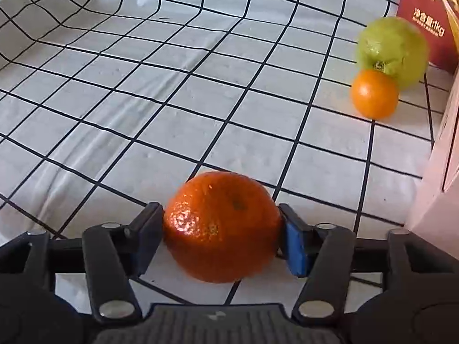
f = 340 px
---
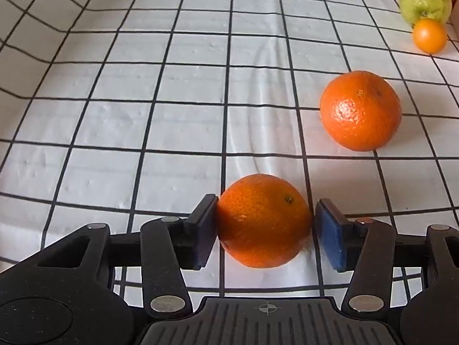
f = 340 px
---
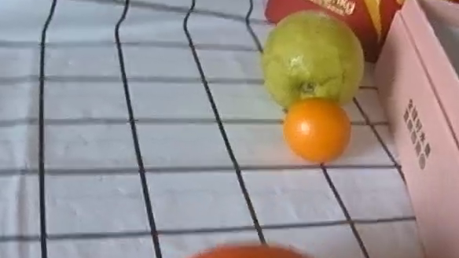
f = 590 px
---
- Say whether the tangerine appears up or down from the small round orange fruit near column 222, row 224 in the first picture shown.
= up
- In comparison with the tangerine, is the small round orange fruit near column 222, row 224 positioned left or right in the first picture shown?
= left
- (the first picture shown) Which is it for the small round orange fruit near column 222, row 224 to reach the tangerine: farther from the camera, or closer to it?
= farther
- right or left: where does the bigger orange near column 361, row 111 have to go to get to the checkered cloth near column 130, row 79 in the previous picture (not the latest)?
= left
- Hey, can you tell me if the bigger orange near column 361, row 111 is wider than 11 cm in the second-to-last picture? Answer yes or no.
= no
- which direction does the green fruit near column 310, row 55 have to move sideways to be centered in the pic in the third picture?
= left
